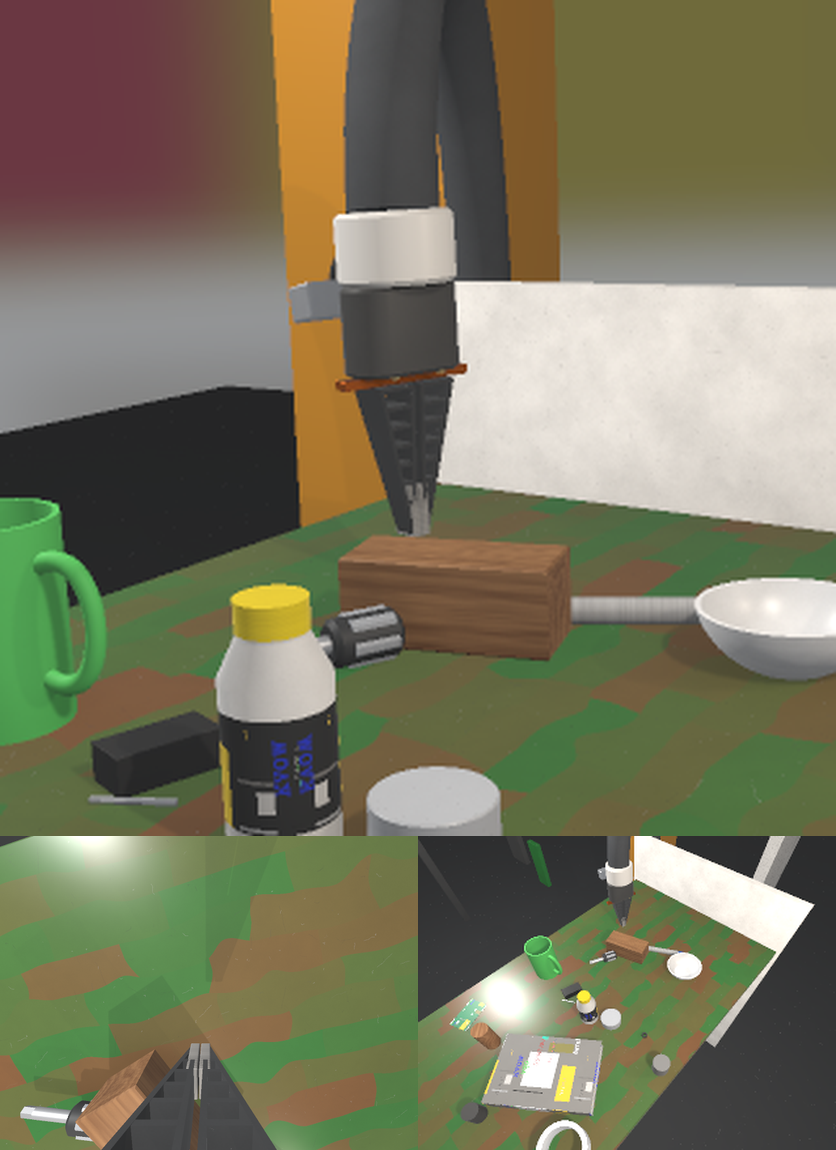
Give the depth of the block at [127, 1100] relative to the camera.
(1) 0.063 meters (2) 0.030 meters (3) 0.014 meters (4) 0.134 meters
4
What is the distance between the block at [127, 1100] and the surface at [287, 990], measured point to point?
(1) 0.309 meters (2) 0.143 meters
2
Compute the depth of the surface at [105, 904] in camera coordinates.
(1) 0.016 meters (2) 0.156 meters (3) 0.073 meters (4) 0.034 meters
2
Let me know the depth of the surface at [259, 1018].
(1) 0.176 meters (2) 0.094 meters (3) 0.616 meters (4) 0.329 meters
1
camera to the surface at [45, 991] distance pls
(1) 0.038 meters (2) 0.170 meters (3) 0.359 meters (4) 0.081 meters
2
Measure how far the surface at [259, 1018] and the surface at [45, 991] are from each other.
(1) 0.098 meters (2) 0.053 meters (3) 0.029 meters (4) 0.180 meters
4
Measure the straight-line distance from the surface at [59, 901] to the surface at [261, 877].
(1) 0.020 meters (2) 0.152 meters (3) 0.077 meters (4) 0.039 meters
2
